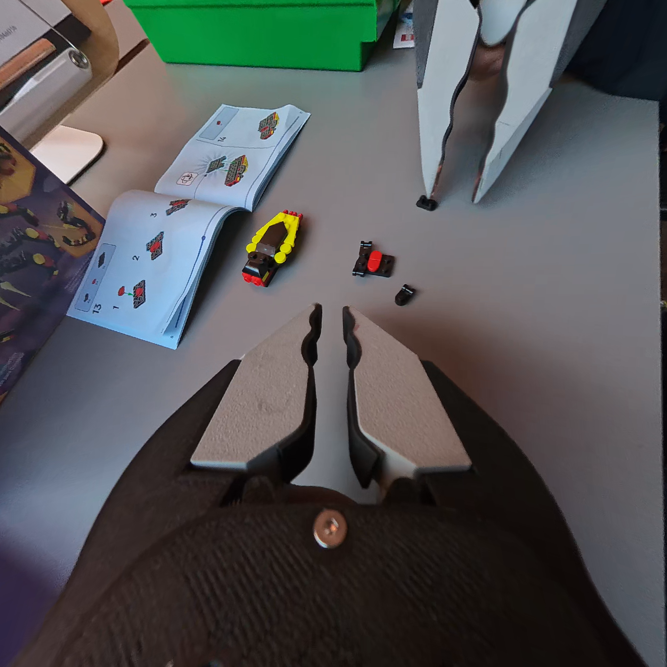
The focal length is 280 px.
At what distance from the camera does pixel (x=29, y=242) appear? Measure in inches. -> That's 7.1 in.
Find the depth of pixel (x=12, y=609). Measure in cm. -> Estimated at 14.0 cm.
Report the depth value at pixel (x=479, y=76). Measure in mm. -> The camera is 206 mm from pixel (x=479, y=76).
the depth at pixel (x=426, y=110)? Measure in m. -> That's 0.179 m.
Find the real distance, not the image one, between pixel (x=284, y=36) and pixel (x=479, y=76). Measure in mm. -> Roughly 210 mm.
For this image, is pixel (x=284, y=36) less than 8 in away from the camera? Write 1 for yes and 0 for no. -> 0
